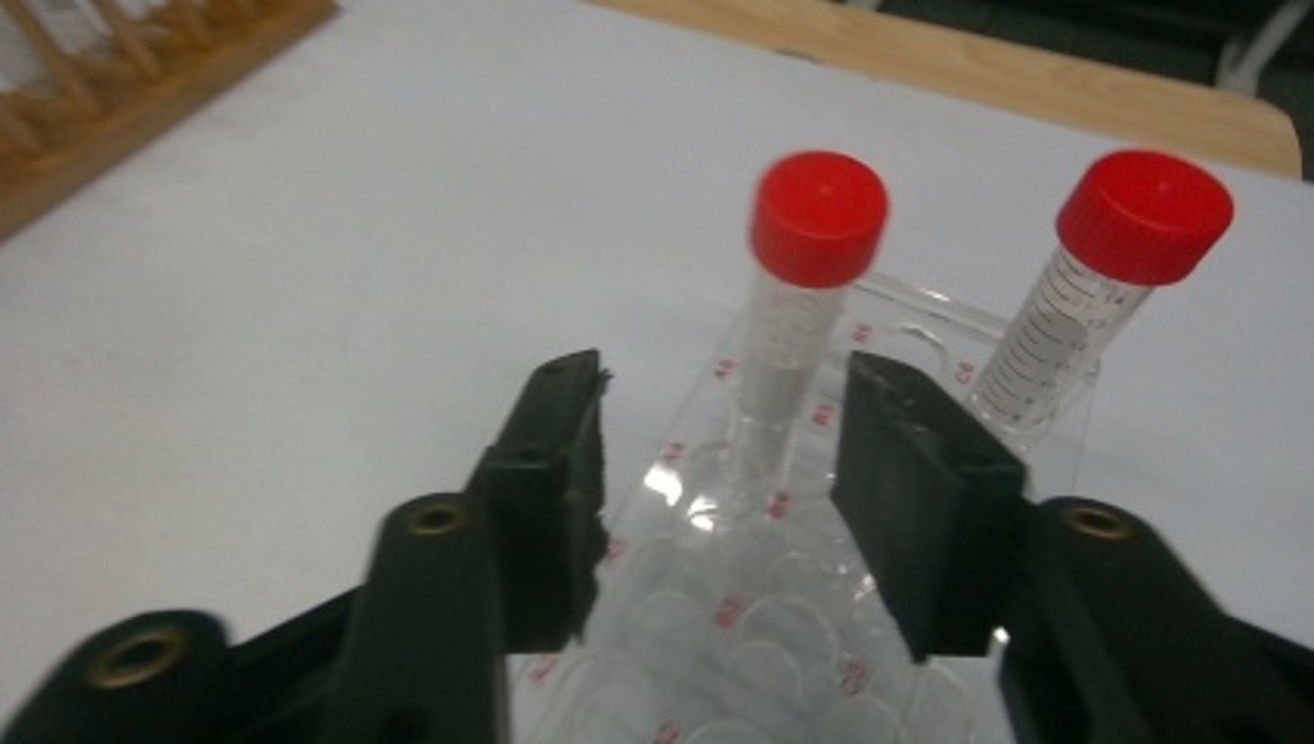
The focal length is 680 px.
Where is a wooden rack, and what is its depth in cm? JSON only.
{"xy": [116, 91], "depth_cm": 30.7}
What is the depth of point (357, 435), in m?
0.22
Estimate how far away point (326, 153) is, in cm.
30.7
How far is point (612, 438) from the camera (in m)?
0.22
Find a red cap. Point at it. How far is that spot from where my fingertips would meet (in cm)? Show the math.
Where the fingertips would meet: pixel (709, 411), depth ≈ 11.2 cm
Red cap: pixel (1148, 209), depth ≈ 9.8 cm
Ahead = object depth - fingertip depth = 9.8 - 11.2 = -1.4 cm
Right of the fingertips ≈ 6.4 cm
Down from the fingertips ≈ -3.0 cm
Total distance = sqrt(ahead^2 + right^2 + down^2) = sqrt((-1.4)^2 + 6.4^2 + (-3.0)^2) = 7.2 cm
